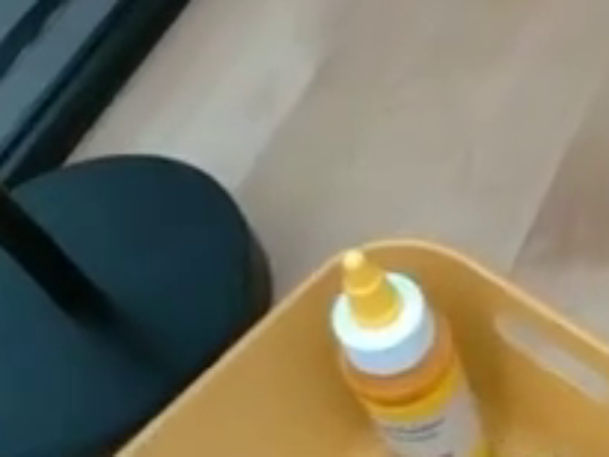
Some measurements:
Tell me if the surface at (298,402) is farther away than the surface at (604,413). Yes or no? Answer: Yes
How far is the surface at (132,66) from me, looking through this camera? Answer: The distance from the camera to the surface at (132,66) is 541 millimetres.
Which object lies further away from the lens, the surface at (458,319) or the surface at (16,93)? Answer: Comparing the surface at (16,93) and the surface at (458,319), the more distant object is the surface at (16,93).
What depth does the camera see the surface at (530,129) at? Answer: The camera depth at the surface at (530,129) is 435 millimetres.
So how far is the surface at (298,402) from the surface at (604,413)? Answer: From the surface at (298,402) to the surface at (604,413) it is 103 millimetres.
